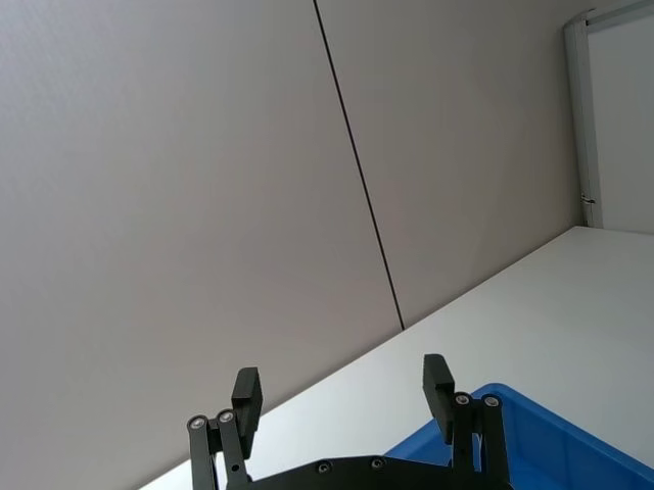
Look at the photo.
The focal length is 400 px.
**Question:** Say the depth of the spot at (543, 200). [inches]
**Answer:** around 28.3 inches

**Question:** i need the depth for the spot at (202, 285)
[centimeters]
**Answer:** around 46.5 centimeters

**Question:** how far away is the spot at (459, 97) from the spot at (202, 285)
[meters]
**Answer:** around 0.449 meters

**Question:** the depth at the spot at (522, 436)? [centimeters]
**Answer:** around 34.3 centimeters

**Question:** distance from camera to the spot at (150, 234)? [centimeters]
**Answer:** around 43.2 centimeters

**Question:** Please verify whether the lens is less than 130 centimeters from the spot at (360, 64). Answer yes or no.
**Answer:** yes

